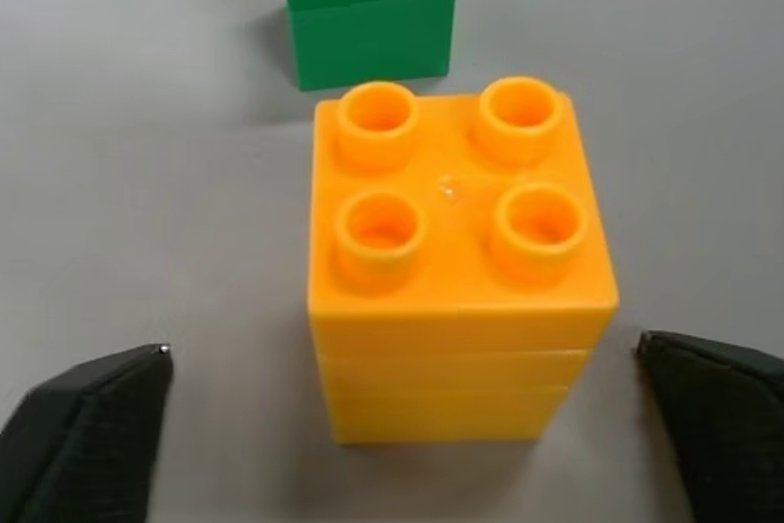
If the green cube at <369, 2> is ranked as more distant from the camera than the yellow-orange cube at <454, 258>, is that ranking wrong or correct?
correct

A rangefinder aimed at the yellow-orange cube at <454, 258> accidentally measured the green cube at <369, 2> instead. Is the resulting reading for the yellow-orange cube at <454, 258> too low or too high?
too high

